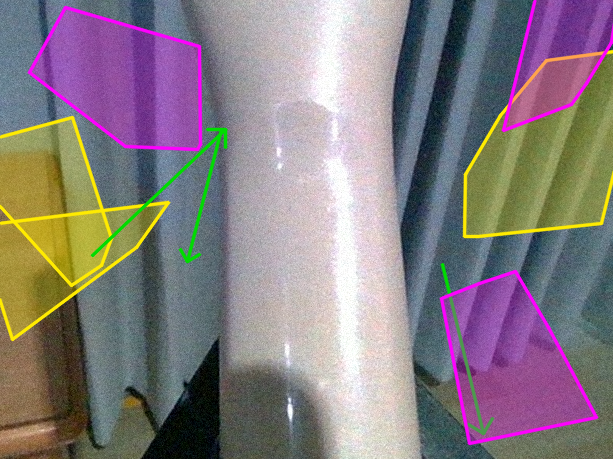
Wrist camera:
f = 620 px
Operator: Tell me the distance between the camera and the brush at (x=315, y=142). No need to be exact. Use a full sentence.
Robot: The brush at (x=315, y=142) lies at roughly 7 centimeters from the camera.
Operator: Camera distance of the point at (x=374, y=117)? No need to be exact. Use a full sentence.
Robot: Looking through the camera, the point at (x=374, y=117) is about 8 centimeters away.
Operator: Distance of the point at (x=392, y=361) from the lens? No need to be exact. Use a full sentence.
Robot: The depth of the point at (x=392, y=361) is 7 centimeters.
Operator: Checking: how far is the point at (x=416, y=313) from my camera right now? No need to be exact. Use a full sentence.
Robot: The z-distance from the camera to the point at (x=416, y=313) is 109 centimeters.
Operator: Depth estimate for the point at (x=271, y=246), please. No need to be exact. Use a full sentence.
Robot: The point at (x=271, y=246) has a depth from the camera of 7 centimeters.
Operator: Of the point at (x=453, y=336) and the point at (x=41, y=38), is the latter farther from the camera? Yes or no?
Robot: no
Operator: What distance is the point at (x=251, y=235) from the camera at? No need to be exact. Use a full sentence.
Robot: The camera is separated from the point at (x=251, y=235) by 7 centimeters.
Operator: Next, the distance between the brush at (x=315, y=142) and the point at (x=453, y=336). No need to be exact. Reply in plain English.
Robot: Straight-line distance, the brush at (x=315, y=142) to the point at (x=453, y=336): 114 centimeters.
